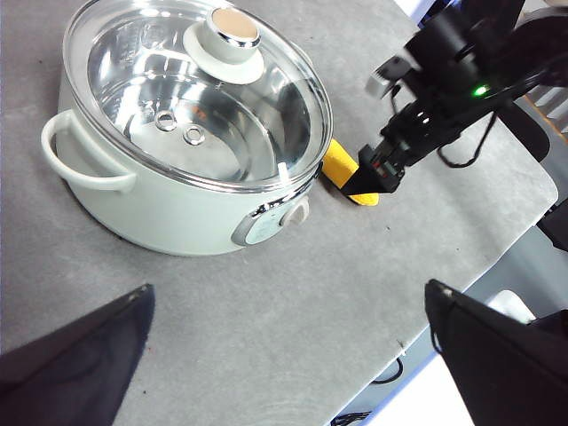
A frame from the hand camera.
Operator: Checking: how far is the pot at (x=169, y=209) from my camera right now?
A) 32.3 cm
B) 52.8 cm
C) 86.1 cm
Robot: A) 32.3 cm
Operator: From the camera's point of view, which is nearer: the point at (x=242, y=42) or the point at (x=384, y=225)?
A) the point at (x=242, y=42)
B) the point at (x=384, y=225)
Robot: A) the point at (x=242, y=42)
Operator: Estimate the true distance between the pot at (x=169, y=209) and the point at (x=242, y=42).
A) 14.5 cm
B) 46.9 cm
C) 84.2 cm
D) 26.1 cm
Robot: A) 14.5 cm
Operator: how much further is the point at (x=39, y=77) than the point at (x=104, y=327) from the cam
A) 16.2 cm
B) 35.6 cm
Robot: B) 35.6 cm
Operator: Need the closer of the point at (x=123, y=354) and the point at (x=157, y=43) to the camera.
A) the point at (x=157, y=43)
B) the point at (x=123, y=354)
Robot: B) the point at (x=123, y=354)
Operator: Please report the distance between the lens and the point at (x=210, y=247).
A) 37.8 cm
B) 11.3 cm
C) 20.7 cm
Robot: A) 37.8 cm
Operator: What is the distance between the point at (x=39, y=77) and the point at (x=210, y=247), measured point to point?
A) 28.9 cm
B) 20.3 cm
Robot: A) 28.9 cm
